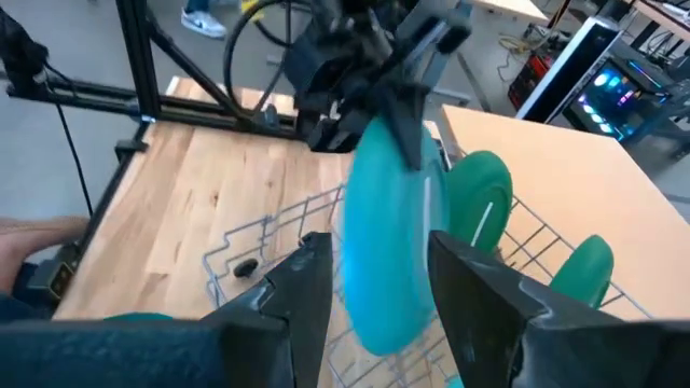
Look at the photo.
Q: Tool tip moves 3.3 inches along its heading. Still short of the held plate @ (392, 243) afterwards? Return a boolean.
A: True
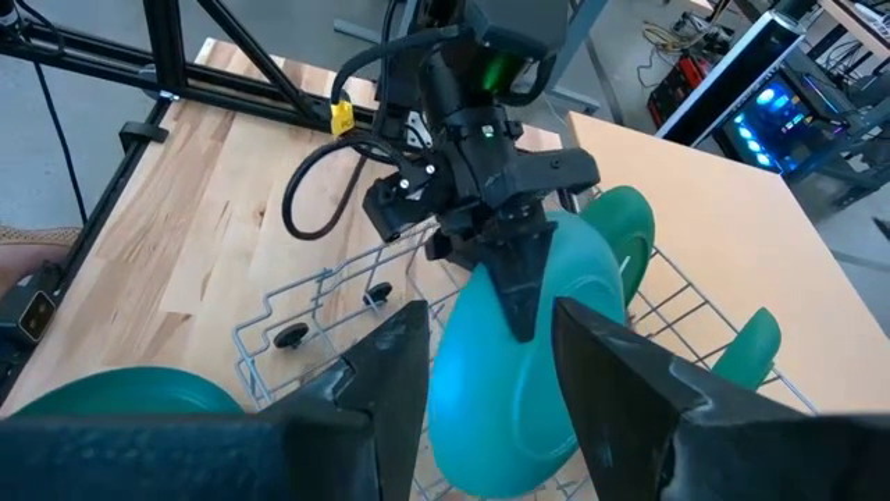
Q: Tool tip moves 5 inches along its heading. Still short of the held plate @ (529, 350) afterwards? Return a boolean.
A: True
